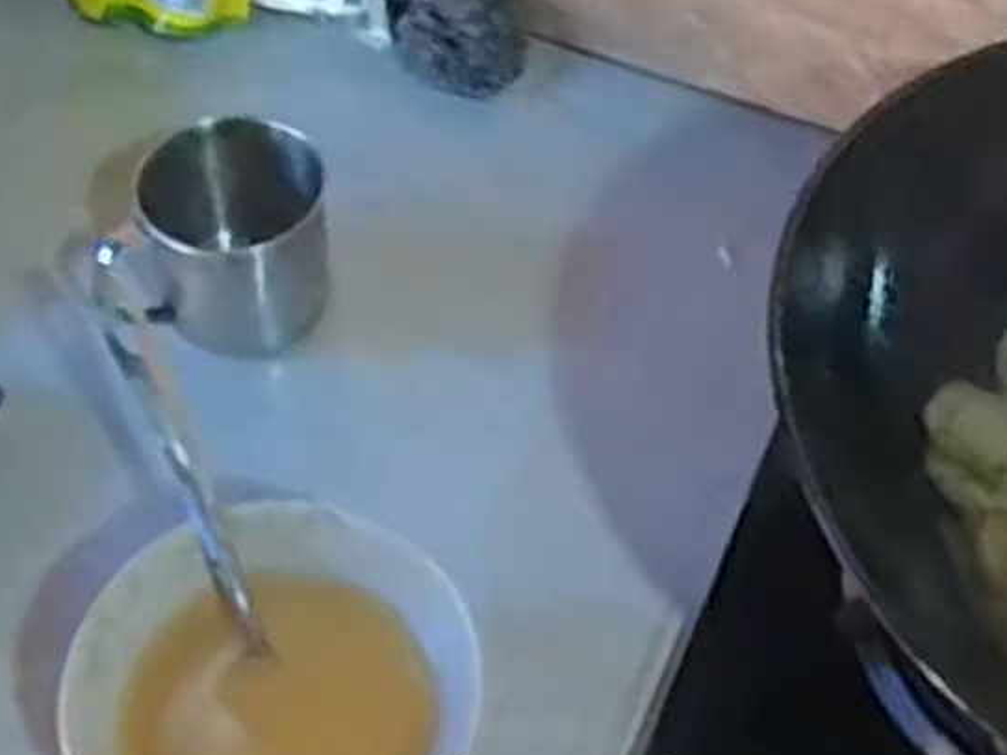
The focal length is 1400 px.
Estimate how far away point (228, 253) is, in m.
0.640
